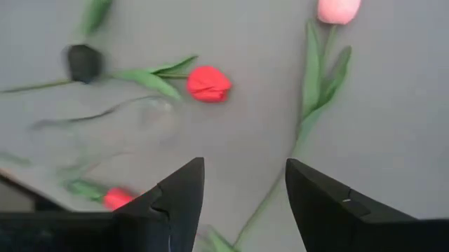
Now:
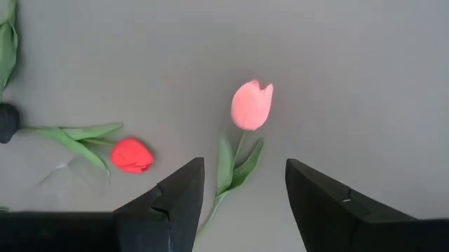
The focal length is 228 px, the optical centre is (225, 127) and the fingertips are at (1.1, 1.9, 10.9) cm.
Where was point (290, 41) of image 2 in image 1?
out of view
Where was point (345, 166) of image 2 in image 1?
out of view
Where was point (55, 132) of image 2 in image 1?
[132, 71]
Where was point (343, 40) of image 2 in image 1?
out of view
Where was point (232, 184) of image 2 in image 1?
[319, 103]
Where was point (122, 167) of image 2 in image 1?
[197, 93]
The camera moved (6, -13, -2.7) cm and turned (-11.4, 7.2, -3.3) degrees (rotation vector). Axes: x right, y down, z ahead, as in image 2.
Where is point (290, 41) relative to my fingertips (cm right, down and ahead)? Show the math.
Same point in image 1: out of view, so can't triangulate
Depth by eye ≈ 20.0 cm
Right of the camera = (x - centre x) × depth / focal length = (290 - 225) × 20.0 / 228 = 5.7 cm
Down from the camera = (y - centre y) × depth / focal length = (41 - 127) × 20.0 / 228 = -7.5 cm
From the fingertips = (right, down, depth) - fingertips = (5.7, -7.5, 20.0) - (1.1, 1.9, 10.9) = (4.6, -9.4, 9.1) cm
Would the fingertips close on that exact spot? no
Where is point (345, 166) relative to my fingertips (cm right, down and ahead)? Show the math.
Same point in image 1: out of view, so can't triangulate
Depth by eye ≈ 24.3 cm
Right of the camera = (x - centre x) × depth / focal length = (345 - 225) × 24.3 / 228 = 12.8 cm
Down from the camera = (y - centre y) × depth / focal length = (166 - 127) × 24.3 / 228 = 4.2 cm
From the fingertips = (right, down, depth) - fingertips = (12.8, 4.2, 24.3) - (1.1, 1.9, 10.9) = (11.7, 2.3, 13.4) cm
Would the fingertips close on that exact spot? no
